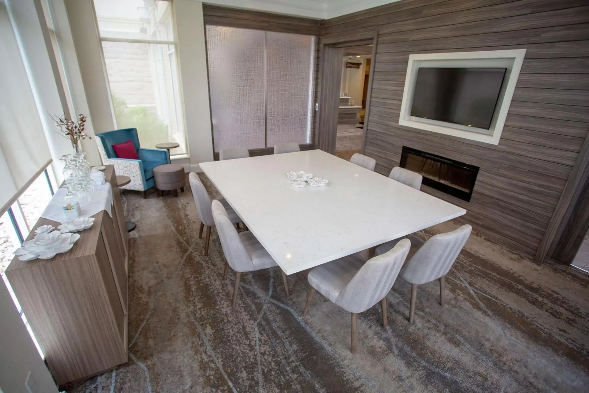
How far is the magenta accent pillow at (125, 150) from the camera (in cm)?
407.0
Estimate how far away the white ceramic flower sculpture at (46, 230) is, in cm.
156.5
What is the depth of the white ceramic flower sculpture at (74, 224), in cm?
162.6
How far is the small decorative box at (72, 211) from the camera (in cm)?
177.6
